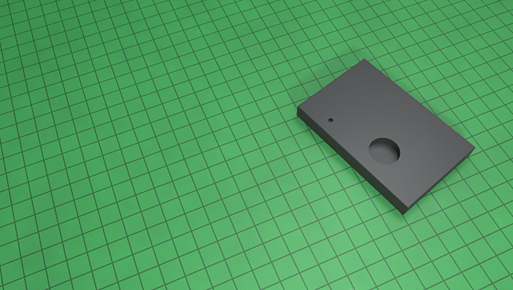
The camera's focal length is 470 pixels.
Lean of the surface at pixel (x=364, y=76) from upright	90°
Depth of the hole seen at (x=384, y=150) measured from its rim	0.009 m
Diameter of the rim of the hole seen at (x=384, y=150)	0.026 m
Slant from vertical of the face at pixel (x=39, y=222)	90°
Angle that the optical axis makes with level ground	59°
